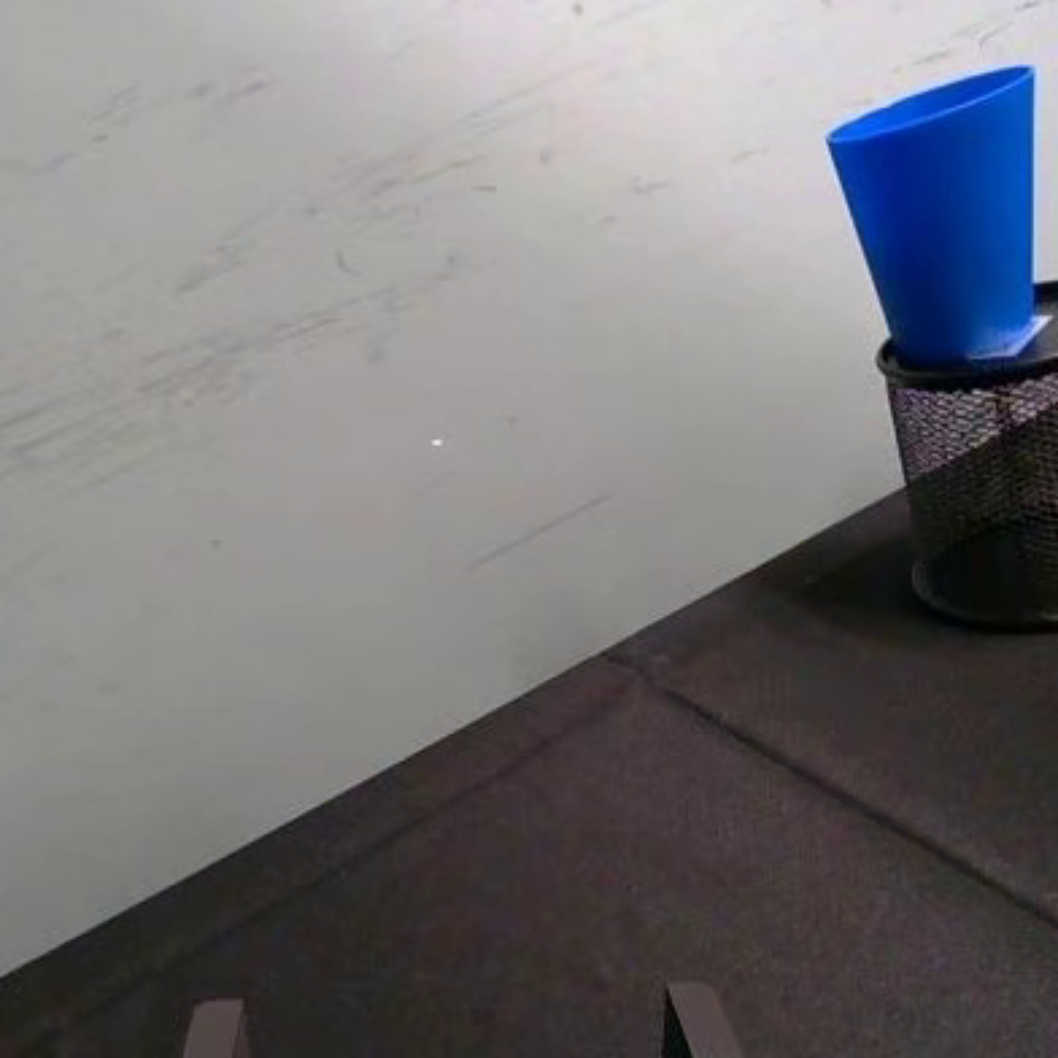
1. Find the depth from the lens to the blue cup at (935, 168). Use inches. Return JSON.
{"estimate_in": 13.1}
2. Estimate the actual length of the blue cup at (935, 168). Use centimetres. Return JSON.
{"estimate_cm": 9.6}
